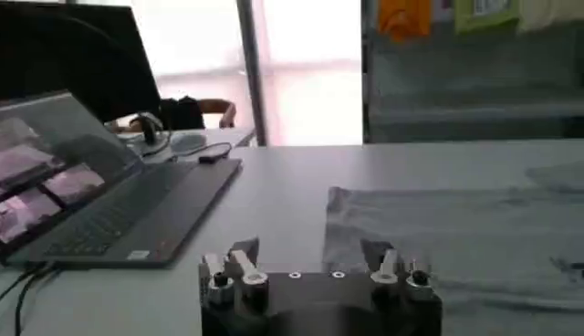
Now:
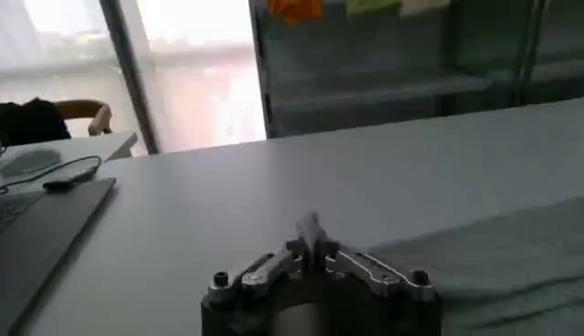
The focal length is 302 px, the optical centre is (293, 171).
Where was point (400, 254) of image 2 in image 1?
[437, 238]
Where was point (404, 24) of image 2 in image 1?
[526, 38]
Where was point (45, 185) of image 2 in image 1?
[200, 158]
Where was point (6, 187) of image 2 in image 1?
[176, 157]
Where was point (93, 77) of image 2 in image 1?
[225, 81]
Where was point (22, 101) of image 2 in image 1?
[178, 98]
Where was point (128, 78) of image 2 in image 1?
[251, 84]
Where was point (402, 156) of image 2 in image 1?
[473, 170]
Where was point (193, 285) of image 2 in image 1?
[287, 231]
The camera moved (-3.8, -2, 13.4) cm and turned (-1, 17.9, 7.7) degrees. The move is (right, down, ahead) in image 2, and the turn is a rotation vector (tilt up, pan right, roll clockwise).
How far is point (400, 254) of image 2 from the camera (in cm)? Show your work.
In image 1: (437, 238)
Lens distortion: small
Without the rotation = (437, 238) rotated by (1, -17.9, -7.7) degrees = (340, 215)
Parallax in x = 340 - 400 = -60 px
Pixels from centre = 340 - 293 = 47 px
Depth = (focal length * move right - pixels from centre * move ahead) / parallax = (302 * (-3.8) - 47 * 13.4) / (-60) = (-1147.6 - 629.8) / (-60) = -1777.4 / (-60) = 29.6 cm
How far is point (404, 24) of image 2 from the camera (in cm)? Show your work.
In image 1: (526, 38)
Lens distortion: small
Without the rotation = (526, 38) rotated by (1, -17.9, -7.7) degrees = (387, 33)
Parallax in x = 387 - 404 = -17 px
Pixels from centre = 387 - 293 = 94 px
Depth = (focal length * move right - pixels from centre * move ahead) / parallax = (302 * (-3.8) - 94 * 13.4) / (-17) = (-1147.6 - 1259.6) / (-17) = -2407.2 / (-17) = 141.6 cm
